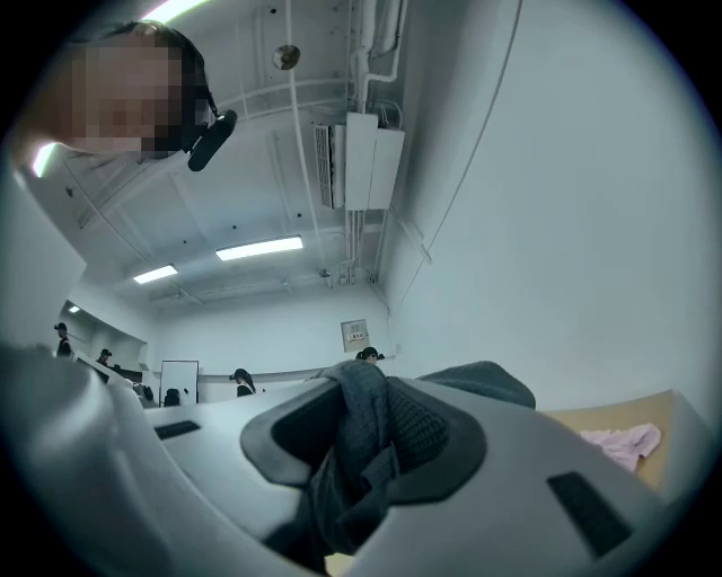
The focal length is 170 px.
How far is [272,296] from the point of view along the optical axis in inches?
128.73

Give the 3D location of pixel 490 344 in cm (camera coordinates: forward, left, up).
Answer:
(92.9, -82.0, -33.6)

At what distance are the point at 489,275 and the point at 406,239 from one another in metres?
1.256

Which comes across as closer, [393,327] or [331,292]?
[393,327]

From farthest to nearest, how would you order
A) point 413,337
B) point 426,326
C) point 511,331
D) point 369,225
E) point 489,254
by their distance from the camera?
1. point 369,225
2. point 413,337
3. point 426,326
4. point 489,254
5. point 511,331

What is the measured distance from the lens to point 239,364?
263.8 cm

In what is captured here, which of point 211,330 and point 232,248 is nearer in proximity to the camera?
point 232,248

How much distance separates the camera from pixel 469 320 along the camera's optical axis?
3.664 feet

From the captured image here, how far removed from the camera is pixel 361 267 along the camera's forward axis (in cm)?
323.8

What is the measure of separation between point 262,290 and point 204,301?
1.571m

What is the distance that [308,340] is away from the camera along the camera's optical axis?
294.6 cm

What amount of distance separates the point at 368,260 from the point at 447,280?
79.36 inches

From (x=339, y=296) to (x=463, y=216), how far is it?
2.684m

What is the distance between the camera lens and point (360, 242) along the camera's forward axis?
2.687 metres

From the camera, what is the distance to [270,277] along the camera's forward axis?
298.3cm

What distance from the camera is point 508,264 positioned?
0.751 meters

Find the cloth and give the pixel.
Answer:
(359, 452)

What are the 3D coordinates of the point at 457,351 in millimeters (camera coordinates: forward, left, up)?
(1289, -793, -495)
